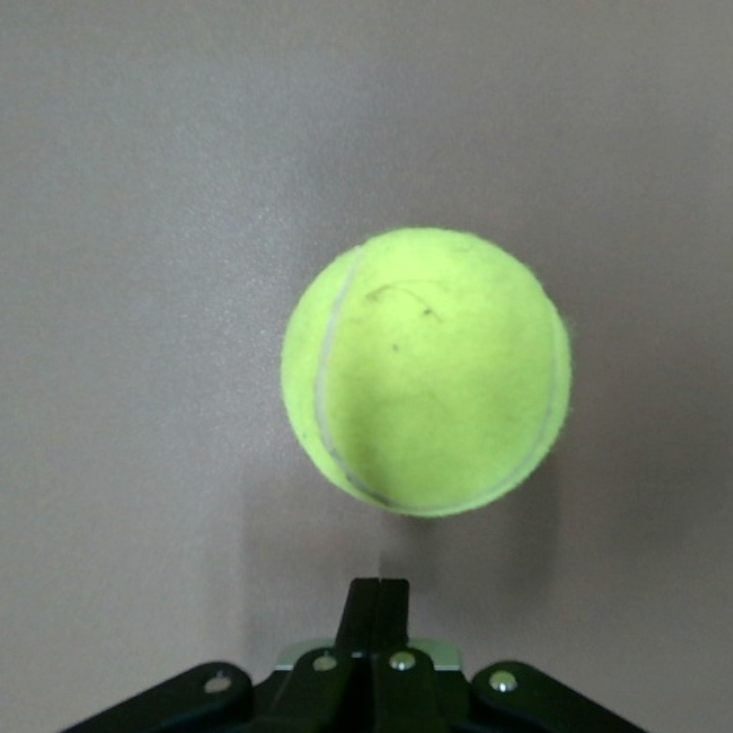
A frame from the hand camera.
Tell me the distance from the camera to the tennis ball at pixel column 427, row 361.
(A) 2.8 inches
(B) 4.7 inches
(B)
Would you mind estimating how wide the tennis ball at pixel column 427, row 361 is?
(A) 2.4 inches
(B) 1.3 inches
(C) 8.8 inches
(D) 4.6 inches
(A)
